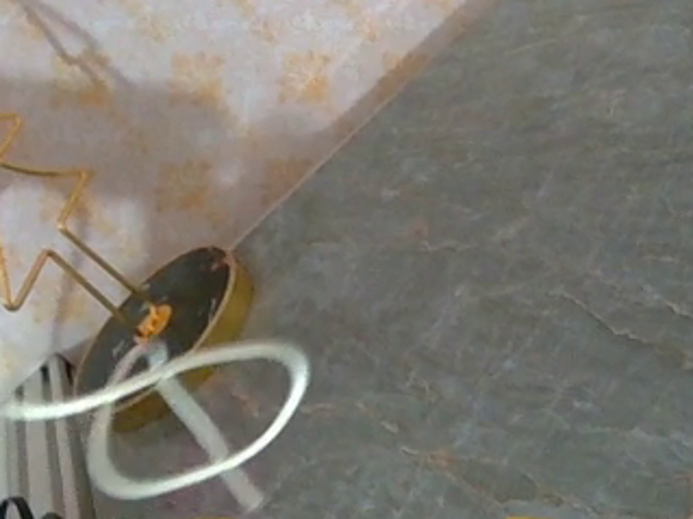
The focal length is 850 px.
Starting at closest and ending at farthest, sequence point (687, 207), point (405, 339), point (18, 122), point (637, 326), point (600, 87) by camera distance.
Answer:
point (637, 326), point (687, 207), point (405, 339), point (600, 87), point (18, 122)

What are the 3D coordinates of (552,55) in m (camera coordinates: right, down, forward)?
(0.141, -0.140, 0.574)

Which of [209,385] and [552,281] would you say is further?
[209,385]

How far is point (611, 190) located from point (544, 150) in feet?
0.236

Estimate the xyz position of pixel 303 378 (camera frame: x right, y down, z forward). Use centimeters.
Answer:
(-2.5, 7.0, 50.2)

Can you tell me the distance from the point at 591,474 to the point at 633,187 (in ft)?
0.540

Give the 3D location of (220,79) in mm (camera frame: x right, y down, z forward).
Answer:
(-106, -152, 716)

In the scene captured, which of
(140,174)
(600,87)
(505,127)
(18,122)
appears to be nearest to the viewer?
(600,87)

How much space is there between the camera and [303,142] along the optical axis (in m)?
0.762

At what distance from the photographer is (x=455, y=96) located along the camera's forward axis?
62.0 cm

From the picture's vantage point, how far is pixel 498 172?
1.704ft

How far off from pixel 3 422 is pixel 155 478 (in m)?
0.260

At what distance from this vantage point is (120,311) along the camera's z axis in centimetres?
65.7

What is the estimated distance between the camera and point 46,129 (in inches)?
26.83

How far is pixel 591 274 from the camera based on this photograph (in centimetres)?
41.1

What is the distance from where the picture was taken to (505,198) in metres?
0.497

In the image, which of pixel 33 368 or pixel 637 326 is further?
pixel 33 368

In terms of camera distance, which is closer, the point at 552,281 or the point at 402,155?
the point at 552,281

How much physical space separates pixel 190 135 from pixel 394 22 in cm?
20.6

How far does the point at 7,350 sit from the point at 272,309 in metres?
0.294

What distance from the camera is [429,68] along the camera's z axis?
67.8cm

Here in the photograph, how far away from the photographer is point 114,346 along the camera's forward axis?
0.640 metres

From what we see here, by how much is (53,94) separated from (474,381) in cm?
43.7
